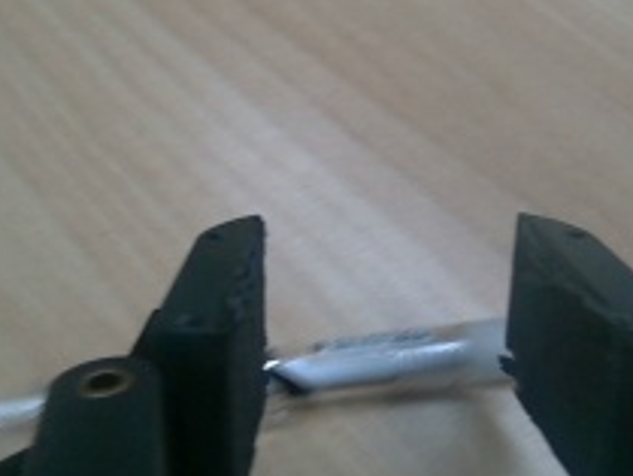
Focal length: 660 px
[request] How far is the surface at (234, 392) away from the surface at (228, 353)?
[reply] My estimate is 5 millimeters.
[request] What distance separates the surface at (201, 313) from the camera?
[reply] That's 76 millimeters.
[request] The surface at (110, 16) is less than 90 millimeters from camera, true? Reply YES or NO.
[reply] NO.
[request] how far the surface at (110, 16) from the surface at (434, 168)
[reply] Somewhere around 104 millimeters.
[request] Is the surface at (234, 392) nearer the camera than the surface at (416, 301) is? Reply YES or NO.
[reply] YES.
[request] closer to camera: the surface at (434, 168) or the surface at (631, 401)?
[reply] the surface at (631, 401)
